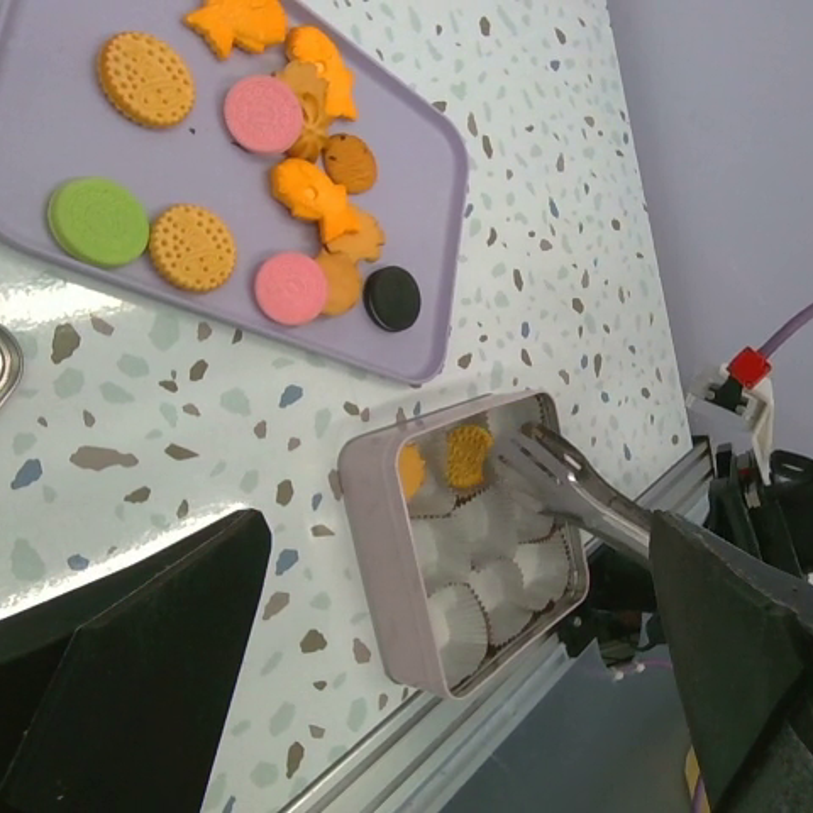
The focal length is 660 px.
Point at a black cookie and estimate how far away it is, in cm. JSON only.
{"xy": [392, 295], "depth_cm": 46.9}
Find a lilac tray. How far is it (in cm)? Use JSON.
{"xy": [46, 127], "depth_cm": 31.9}
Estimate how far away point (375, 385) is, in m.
0.47
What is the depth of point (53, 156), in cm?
32.0
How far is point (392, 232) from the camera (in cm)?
48.5
